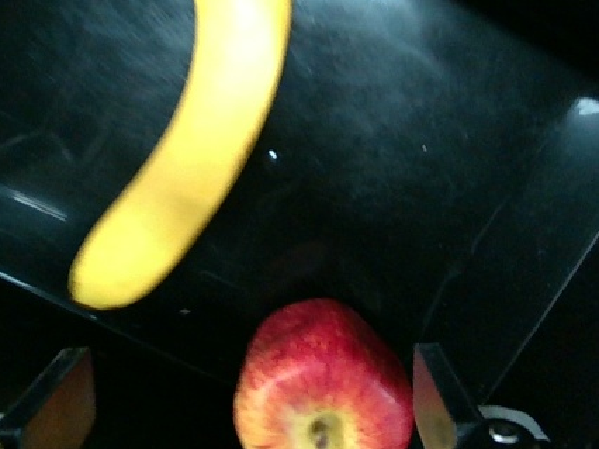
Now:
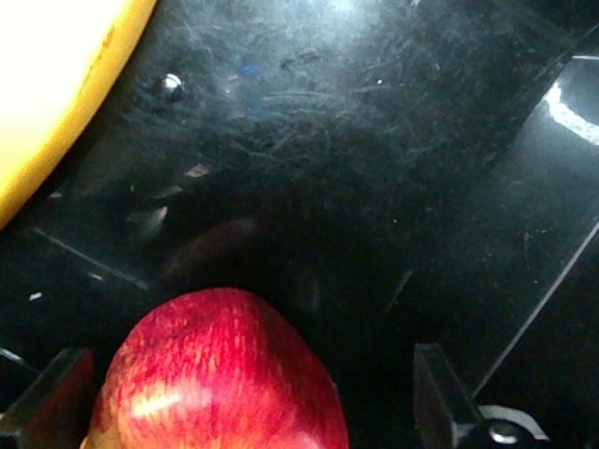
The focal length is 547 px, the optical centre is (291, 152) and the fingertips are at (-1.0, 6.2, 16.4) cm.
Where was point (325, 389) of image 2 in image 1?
[395, 364]
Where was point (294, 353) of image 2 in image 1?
[374, 342]
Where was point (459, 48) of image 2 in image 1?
[481, 121]
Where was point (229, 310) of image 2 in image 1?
[328, 313]
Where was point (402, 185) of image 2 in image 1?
[444, 220]
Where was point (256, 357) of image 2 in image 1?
[351, 342]
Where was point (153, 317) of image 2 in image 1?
[274, 319]
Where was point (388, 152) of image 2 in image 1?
[433, 197]
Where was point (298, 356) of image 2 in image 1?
[377, 344]
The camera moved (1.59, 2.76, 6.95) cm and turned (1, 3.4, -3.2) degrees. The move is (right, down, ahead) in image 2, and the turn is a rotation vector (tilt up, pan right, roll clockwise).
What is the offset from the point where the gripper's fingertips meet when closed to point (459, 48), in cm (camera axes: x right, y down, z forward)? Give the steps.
Match in image 1: (481, 121)
Lens distortion: small
With the camera's turn undone = (481, 121) rotated by (-1, -3.4, 3.2) degrees = (446, 141)
Parallax in y = 141 - 48 = 93 px
Pixels from centre = 141 - 152 = -11 px
Depth = (focal length · move down - pixels from centre · move ahead) / parallax = (547 · 2.76 - (-11) · 6.95) / 93 = (1509.72 - (-76.45)) / 93 = 1586.17 / 93 = 17.1 cm
Right of the camera = (x - centre x) · depth / focal length = (459 - 291) · 17.1 / 547 = 5.3 cm
Down from the camera = (y - centre y) · depth / focal length = (48 - 152) · 17.1 / 547 = -3.3 cm
Offset = (right, down, depth) - fingertips = (5.3, -3.3, 17.1) - (-1.0, 6.2, 16.4) = (6.3, -9.5, 0.7) cm
Between the fingers? no
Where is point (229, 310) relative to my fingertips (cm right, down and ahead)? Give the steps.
Match in image 1: (328, 313)
Lens distortion: small
With the camera's turn undone = (328, 313) rotated by (-1, -3.4, 3.2) degrees = (286, 324)
Parallax in x = 286 - 229 = 57 px
Pixels from centre = 286 - 291 = -5 px
Depth = (focal length · move right - pixels from centre · move ahead) / parallax = (547 · 1.59 - (-5) · 6.95) / 57 = (869.73 - (-34.75)) / 57 = 904.48 / 57 = 15.9 cm
Right of the camera = (x - centre x) · depth / focal length = (229 - 291) · 15.9 / 547 = -1.8 cm
Down from the camera = (y - centre y) · depth / focal length = (310 - 152) · 15.9 / 547 = 4.6 cm
Offset = (right, down, depth) - fingertips = (-1.8, 4.6, 15.9) - (-1.0, 6.2, 16.4) = (-0.8, -1.6, -0.5) cm
Between the fingers? maybe
